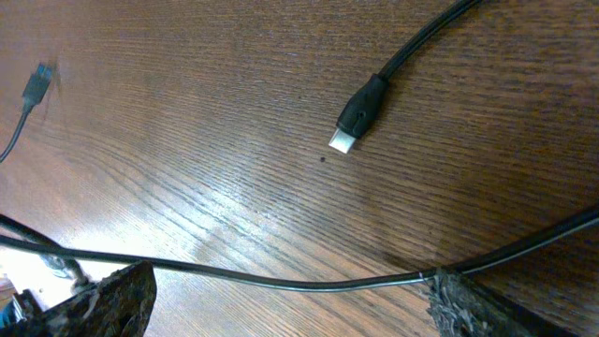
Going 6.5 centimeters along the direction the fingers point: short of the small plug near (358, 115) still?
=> No.
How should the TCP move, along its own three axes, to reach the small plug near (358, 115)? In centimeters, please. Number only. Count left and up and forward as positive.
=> -2, 4, 3
